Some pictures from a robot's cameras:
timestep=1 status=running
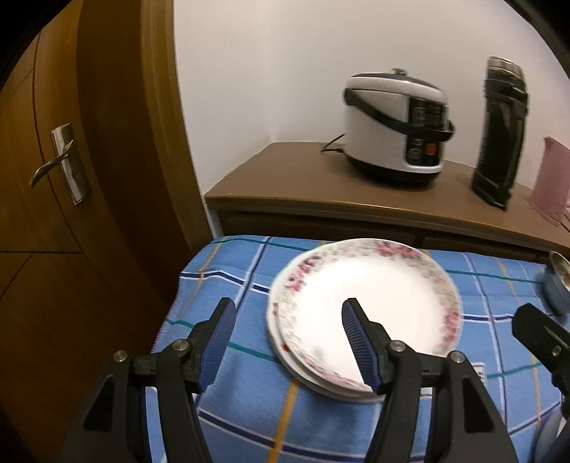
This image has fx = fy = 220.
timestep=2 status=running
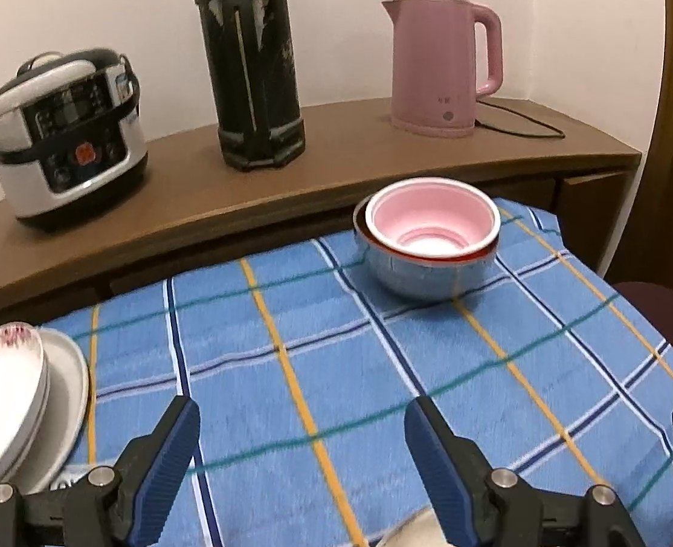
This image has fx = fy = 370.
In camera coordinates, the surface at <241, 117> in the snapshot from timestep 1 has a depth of 43.4 cm.
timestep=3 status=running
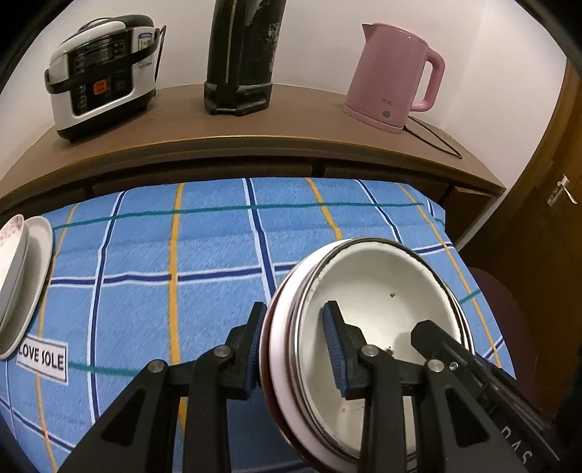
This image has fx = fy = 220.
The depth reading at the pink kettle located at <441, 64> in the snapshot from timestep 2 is 47.5 cm.
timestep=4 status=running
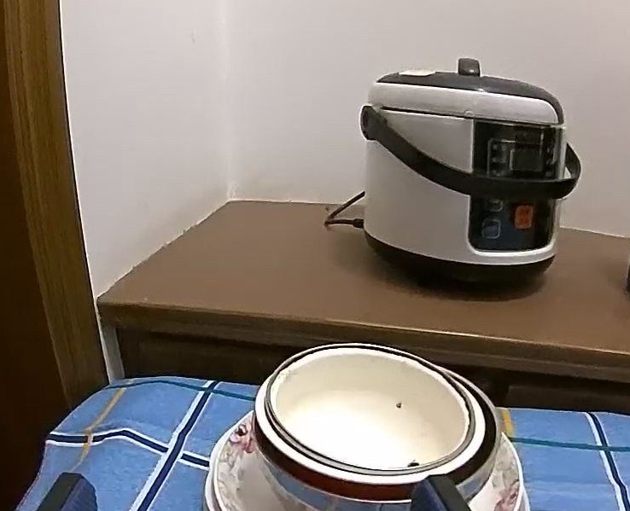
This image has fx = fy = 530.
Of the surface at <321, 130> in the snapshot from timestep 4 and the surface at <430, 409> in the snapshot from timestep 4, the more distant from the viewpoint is the surface at <321, 130> in the snapshot from timestep 4.
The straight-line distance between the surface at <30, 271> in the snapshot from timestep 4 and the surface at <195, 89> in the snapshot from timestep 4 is 38.0 cm.
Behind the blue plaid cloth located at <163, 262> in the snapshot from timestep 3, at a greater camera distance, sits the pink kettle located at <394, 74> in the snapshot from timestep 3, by 12.0 cm.
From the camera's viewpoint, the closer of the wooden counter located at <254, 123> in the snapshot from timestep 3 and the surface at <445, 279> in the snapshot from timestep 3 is the surface at <445, 279> in the snapshot from timestep 3.
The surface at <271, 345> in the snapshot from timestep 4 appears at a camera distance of 45.0 cm.
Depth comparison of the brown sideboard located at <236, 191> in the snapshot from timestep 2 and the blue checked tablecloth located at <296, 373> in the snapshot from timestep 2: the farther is the brown sideboard.
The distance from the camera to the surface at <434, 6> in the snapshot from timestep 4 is 69.3 cm.
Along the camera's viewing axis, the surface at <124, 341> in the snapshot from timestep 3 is 12.0 cm out.
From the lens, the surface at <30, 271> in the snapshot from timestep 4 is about 37.1 cm away.
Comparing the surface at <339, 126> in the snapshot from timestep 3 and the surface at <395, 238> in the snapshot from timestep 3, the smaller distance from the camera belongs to the surface at <395, 238> in the snapshot from timestep 3.
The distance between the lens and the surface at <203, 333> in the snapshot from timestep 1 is 8.3 cm.
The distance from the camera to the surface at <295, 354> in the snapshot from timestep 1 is 15.1 cm.
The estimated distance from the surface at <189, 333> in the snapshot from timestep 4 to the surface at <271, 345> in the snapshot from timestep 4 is 7.5 cm.
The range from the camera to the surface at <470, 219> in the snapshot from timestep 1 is 26.2 cm.
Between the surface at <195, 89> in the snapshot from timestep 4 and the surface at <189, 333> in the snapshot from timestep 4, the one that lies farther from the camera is the surface at <195, 89> in the snapshot from timestep 4.
